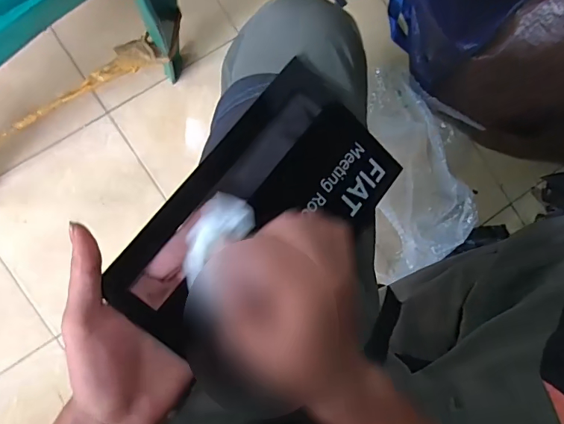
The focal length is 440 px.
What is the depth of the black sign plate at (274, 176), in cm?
33.3
